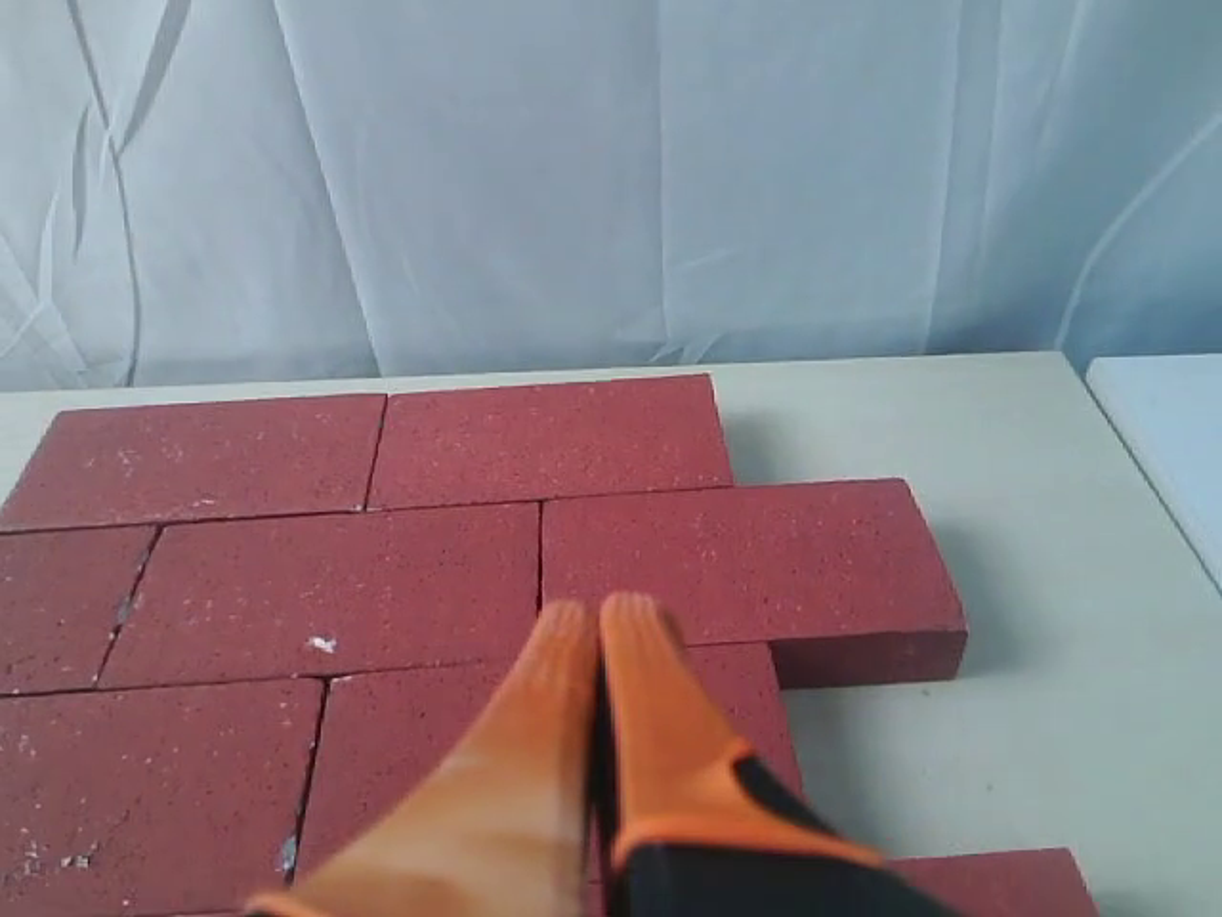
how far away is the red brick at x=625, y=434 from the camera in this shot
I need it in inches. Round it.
25 in.
